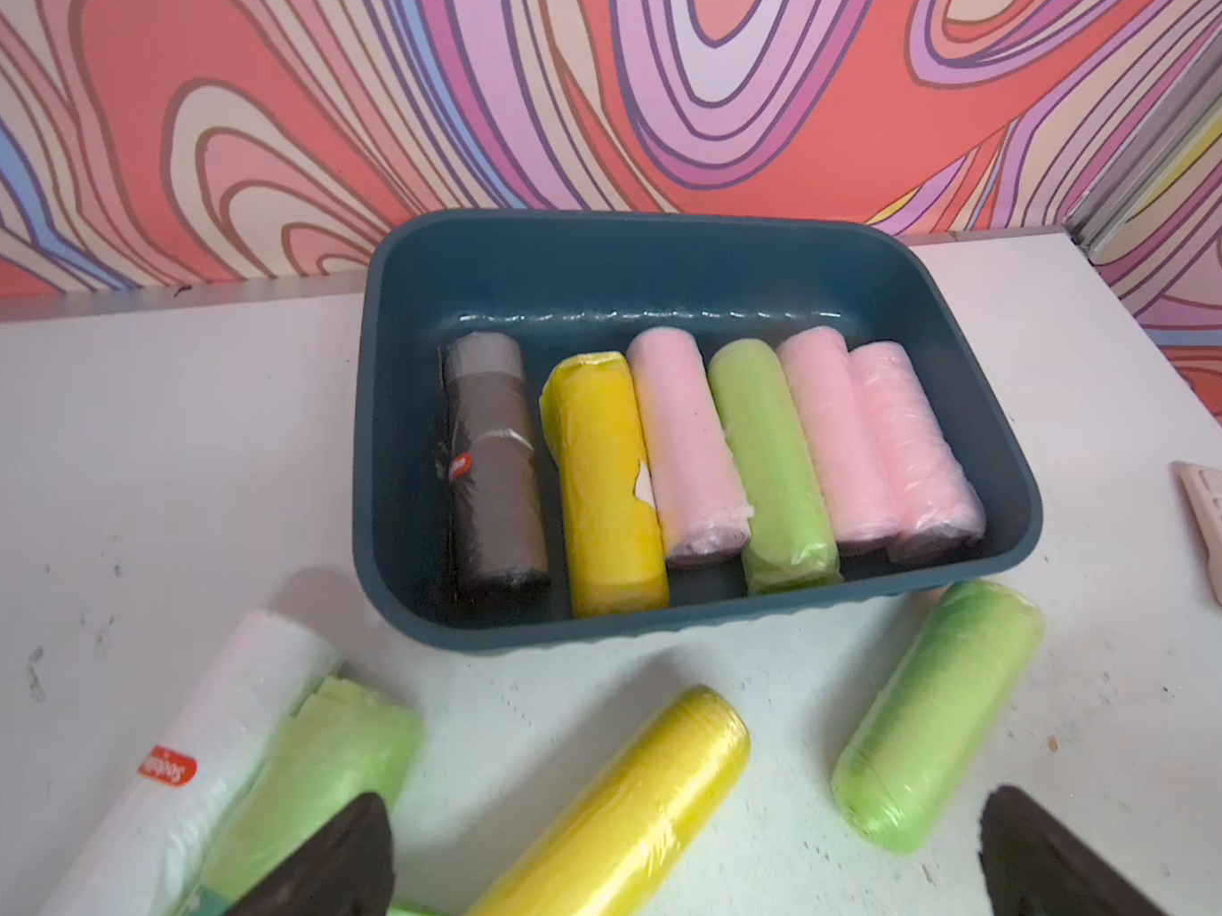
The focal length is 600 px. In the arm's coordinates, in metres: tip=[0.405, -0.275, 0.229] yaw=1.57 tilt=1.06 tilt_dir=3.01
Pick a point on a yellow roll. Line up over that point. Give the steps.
Yellow roll: pixel (590, 852)
Where the gripper would land: (585, 874)
Error right in the picture ~ 0.001 m
Error up in the picture ~ 0.007 m
Picture right, in the arm's axes = (cos(yaw), sin(yaw)) = (cos(1.57), sin(1.57)) = (0.001, 1.000)
Picture up, in the arm's axes = (-sin(yaw), cos(yaw)) = (-1.000, 0.001)
Move = error right * picture right + error up * picture up = 0.001 * (0.001, 1.000) + 0.007 * (-1.000, 0.001) = (-0.007, 0.001) m
New position = tip + move = (0.405, -0.275) + (-0.007, 0.001) = (0.398, -0.274) m
Distance to move = sqrt((-0.007)**2 + 0.001**2) = 0.007 m
Lined up before the move (within 0.02 m)? 0.007 < 0.02, so yes
